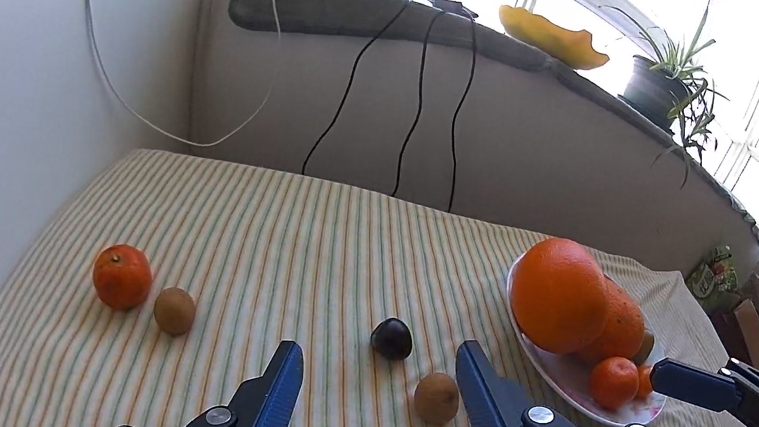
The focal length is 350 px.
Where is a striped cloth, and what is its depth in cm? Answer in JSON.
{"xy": [330, 250], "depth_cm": 25.7}
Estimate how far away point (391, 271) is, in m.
0.259
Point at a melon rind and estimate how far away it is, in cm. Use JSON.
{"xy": [551, 35], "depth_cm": 36.7}
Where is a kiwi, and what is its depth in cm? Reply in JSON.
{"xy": [435, 397], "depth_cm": 16.9}
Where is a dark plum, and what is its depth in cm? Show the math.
Pixel: (391, 338)
Edge pixels: (379, 354), (407, 326)
Span in pixels = sqrt((407 - 379)**2 + (354 - 326)**2) = 40 px
Actual span ~ 2.3 cm
Distance = focal length * actual span / span in pixels = 350 * 2.3 / 40 = 20.1 cm
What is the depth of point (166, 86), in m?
0.326
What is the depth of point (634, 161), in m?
0.472
